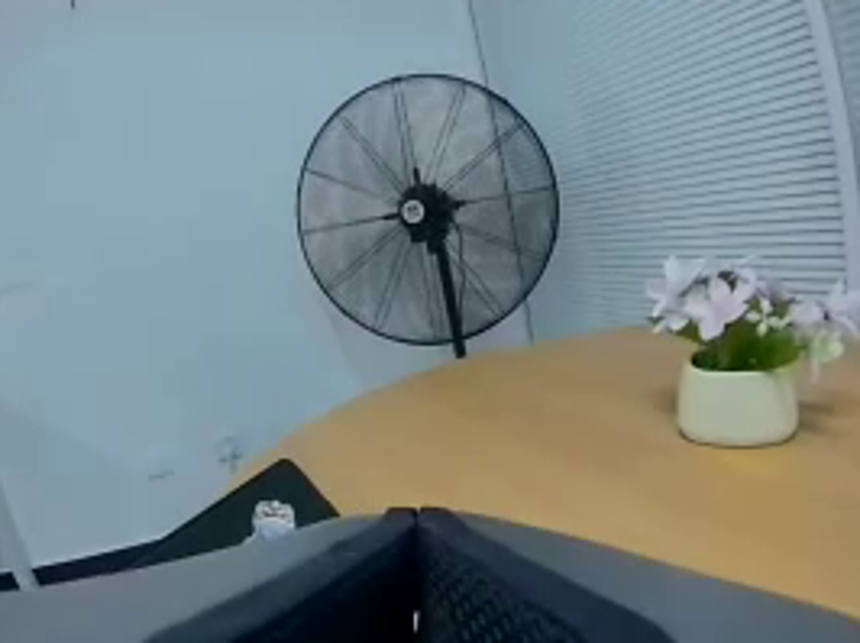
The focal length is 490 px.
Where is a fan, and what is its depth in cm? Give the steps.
Position in the image: (425, 185)
Endpoints: (333, 115), (521, 302)
Size in pixels = √((521 - 333)² + (302 - 115)²) = 265 px
Actual size ≈ 76.1 cm
Depth = focal length × actual size / size in pixels = 490 × 76.1 / 265 = 140.7 cm
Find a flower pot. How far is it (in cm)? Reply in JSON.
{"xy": [725, 408], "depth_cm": 42.1}
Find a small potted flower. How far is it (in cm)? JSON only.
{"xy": [748, 327], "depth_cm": 39.5}
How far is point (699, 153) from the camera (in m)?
0.938
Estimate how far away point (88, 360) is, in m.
1.403
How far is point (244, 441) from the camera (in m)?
1.574
